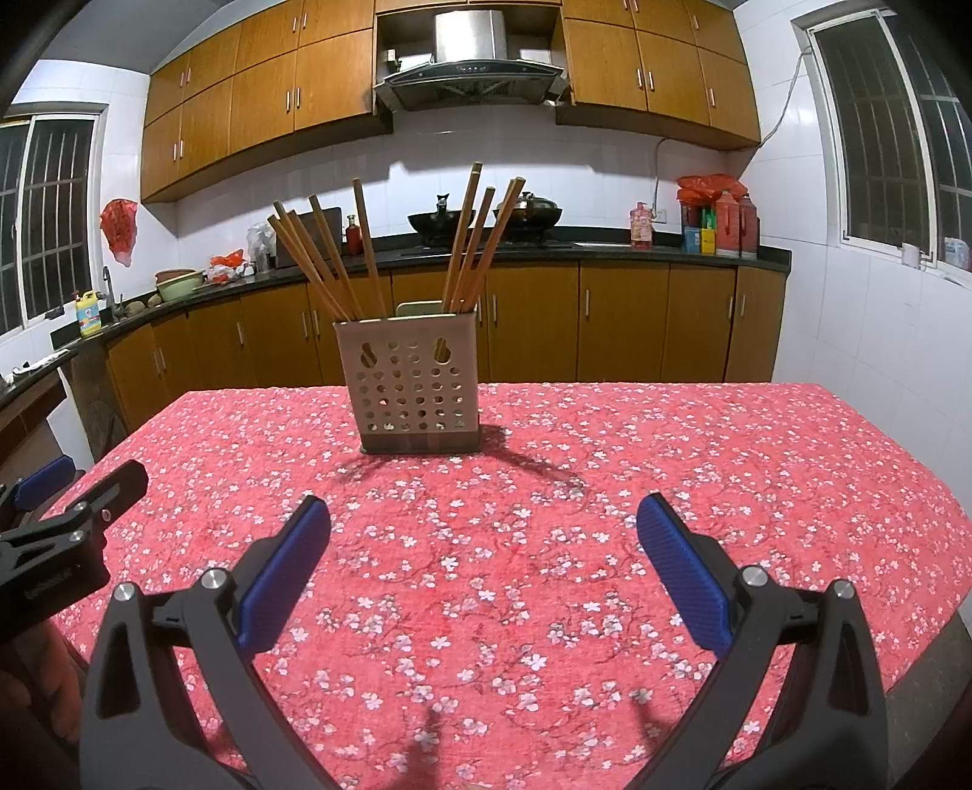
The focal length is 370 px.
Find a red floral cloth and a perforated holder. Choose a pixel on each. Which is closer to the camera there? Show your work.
Red floral cloth: pixel (484, 623), depth ~ 19.9 cm
Perforated holder: pixel (410, 369), depth ~ 34.1 cm
Compare the depths: 19.9 < 34.1
Answer: red floral cloth
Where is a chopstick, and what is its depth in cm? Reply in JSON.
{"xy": [460, 228], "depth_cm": 28.0}
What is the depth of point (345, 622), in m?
0.196
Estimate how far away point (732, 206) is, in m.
1.421
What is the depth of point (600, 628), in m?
0.188
